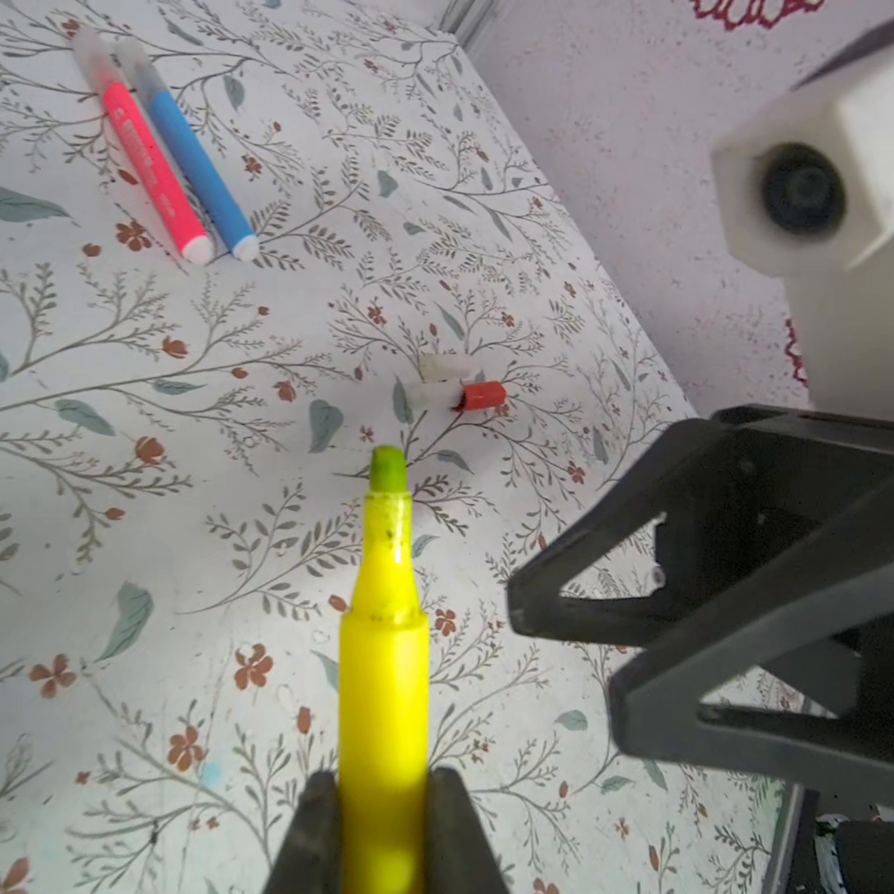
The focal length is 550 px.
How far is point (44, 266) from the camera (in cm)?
23.9
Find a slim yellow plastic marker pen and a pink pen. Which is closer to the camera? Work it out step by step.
Slim yellow plastic marker pen: at (383, 741), depth: about 8.6 cm
Pink pen: at (159, 181), depth: about 27.8 cm
Compare the depths: 8.6 < 27.8
Answer: slim yellow plastic marker pen
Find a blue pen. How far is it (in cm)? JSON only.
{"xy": [143, 76], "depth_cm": 30.7}
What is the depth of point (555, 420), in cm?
41.9
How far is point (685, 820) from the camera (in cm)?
32.4
